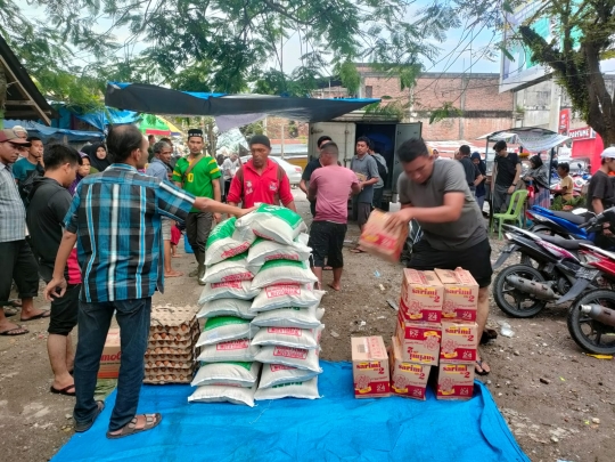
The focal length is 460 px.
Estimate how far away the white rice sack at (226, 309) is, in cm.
310.9
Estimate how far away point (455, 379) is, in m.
3.066
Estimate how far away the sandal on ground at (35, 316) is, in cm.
480.3
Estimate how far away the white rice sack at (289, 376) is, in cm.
305.1
